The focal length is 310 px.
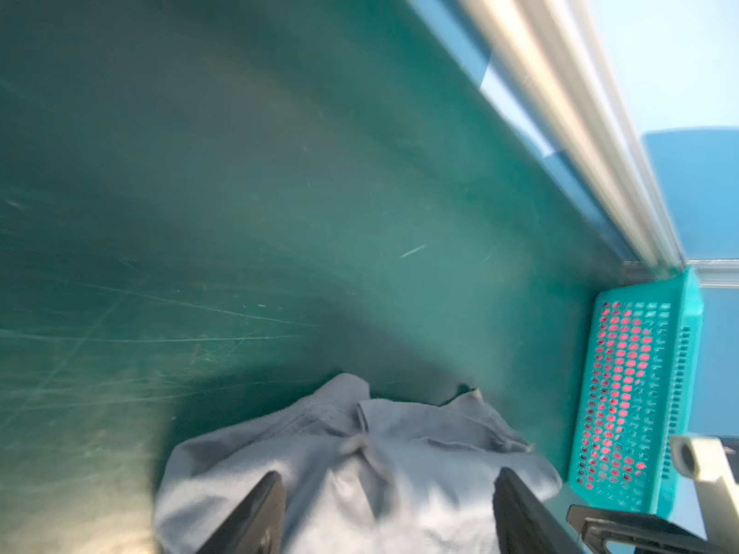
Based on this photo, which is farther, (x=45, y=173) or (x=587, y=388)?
(x=587, y=388)

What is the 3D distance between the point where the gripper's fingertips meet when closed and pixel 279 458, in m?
0.074

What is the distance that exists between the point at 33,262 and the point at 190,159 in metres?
0.060

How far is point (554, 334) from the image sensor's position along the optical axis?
0.361 m

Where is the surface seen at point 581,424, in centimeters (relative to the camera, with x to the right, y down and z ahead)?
(30.5, 19.8, 41.5)

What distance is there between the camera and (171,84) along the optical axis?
5.08 inches

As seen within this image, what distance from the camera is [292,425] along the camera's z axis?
15.9 cm

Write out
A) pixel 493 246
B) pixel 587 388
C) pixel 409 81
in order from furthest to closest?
pixel 587 388 → pixel 493 246 → pixel 409 81

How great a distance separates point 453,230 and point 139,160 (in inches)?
7.37

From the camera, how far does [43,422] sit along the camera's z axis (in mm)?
111

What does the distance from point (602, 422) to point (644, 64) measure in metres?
0.396

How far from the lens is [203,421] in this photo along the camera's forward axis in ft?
0.461

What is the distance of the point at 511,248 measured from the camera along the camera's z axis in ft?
0.942

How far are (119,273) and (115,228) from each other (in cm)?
1.5

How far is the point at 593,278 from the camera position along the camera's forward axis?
429 mm

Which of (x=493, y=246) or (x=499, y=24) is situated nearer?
(x=499, y=24)

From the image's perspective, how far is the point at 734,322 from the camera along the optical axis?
1.521 ft

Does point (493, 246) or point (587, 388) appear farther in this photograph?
point (587, 388)

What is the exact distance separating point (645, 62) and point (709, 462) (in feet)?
0.898

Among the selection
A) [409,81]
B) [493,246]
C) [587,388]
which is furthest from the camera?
[587,388]

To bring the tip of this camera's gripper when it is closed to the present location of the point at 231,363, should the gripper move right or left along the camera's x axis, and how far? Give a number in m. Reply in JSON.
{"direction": "left", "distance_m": 0.069}

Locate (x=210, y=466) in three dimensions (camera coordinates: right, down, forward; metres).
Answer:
(-0.068, 0.077, 0.136)

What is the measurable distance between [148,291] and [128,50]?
82 mm

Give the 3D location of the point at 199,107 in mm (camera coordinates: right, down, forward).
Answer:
(-69, -64, 135)

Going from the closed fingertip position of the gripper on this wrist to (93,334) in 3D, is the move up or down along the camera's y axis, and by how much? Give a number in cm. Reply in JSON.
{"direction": "up", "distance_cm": 3.5}

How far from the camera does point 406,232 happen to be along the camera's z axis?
206 millimetres

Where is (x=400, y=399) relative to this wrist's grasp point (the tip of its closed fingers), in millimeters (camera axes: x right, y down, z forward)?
(16, 25, 119)
